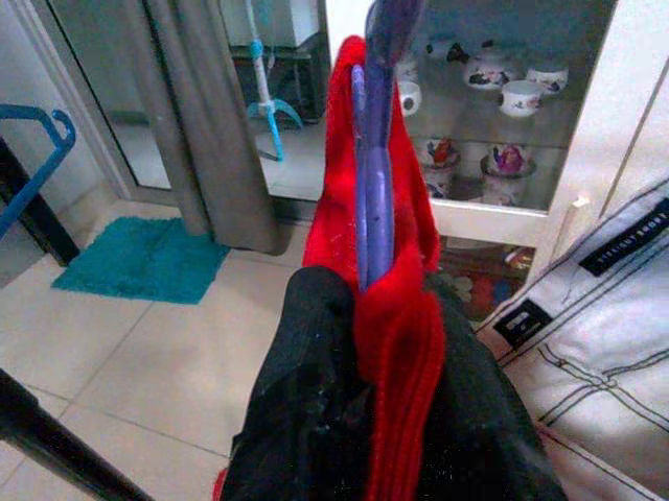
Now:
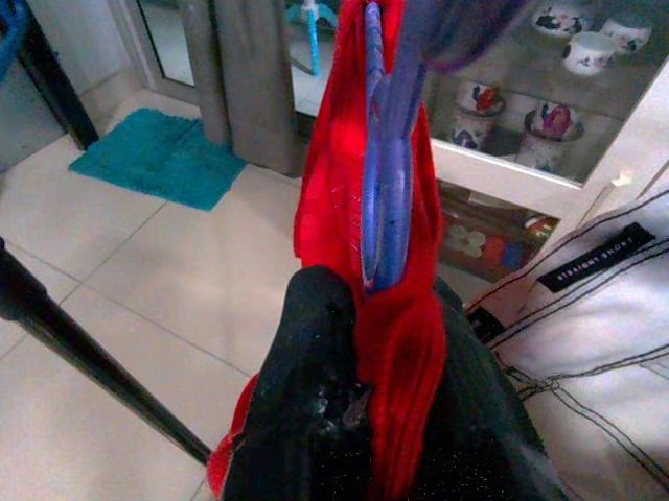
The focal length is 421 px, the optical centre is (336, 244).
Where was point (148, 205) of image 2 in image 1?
[135, 309]
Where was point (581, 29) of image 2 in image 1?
[508, 80]
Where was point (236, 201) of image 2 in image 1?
[223, 290]
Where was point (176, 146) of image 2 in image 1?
[156, 247]
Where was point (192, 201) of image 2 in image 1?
[179, 298]
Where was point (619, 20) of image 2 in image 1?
[538, 68]
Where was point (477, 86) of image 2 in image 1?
[430, 142]
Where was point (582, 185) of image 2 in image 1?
[547, 212]
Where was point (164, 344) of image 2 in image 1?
[166, 452]
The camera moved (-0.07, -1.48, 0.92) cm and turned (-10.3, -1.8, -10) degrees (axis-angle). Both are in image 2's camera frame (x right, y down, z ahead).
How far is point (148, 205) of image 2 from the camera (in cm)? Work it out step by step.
Match in image 1: (135, 309)
Lens distortion: small
With the camera's turn undone = (135, 309) rotated by (10.3, 1.8, 10) degrees = (150, 199)
Disparity in y = 199 - 205 = -6 px, too small to triangulate
Depth by eye ≈ 107.8 cm
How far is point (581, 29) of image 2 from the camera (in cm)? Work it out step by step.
Match in image 1: (508, 80)
Lens distortion: small
With the camera's turn undone = (508, 80) rotated by (10.3, 1.8, 10) degrees = (575, 21)
Disparity in y = 21 - 29 = -8 px, too small to triangulate
Depth by eye ≈ 51.4 cm
